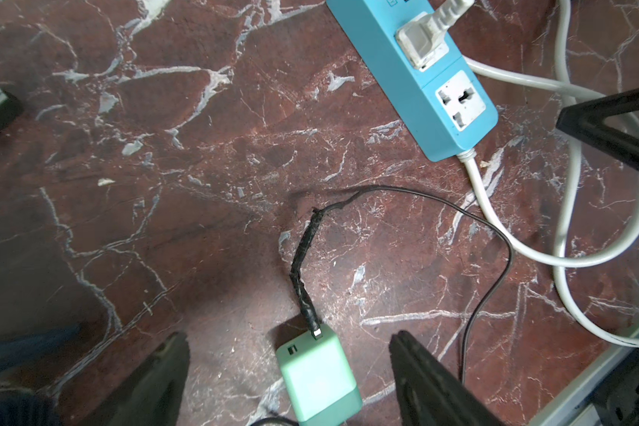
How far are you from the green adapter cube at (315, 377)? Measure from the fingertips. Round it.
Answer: 8 cm
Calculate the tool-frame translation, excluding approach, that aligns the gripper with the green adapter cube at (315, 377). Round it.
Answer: 2 cm to the right; 7 cm down
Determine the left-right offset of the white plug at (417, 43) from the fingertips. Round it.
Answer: 9 cm to the right
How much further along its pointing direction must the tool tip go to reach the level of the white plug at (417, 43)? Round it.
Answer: 14 cm
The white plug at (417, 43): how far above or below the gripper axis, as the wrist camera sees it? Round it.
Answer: 10 cm up
